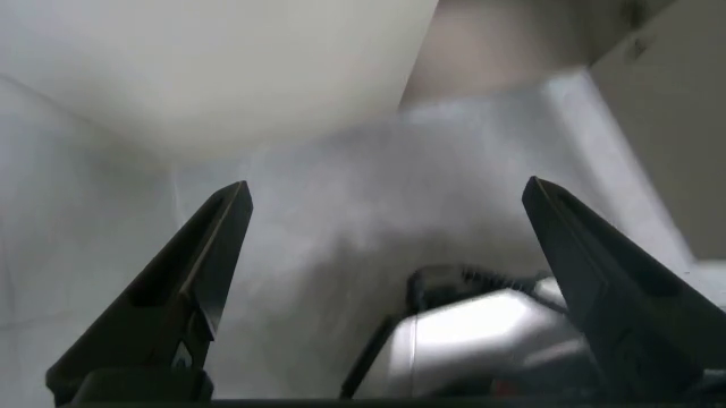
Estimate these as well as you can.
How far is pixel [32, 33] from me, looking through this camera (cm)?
29.1 centimetres

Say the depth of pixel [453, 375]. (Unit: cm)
48.1 centimetres

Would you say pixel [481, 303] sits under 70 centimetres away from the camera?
yes

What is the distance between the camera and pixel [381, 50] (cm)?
43.9 centimetres

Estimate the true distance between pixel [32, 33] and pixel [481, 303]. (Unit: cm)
53.7 centimetres

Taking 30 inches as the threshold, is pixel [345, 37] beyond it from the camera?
no

